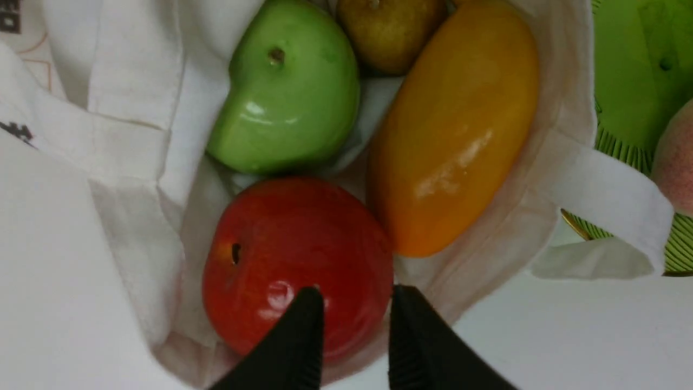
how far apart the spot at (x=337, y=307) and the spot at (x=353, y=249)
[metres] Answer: About 0.02 metres, straight-line.
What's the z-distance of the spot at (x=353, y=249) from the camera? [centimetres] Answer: I'd estimate 18 centimetres.
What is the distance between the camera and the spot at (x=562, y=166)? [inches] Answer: 8 inches or so.
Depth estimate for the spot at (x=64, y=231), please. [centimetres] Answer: The depth is 28 centimetres.
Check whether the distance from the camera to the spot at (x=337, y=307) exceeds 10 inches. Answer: no
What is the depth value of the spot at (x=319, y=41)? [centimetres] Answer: The spot at (x=319, y=41) sits about 19 centimetres away.
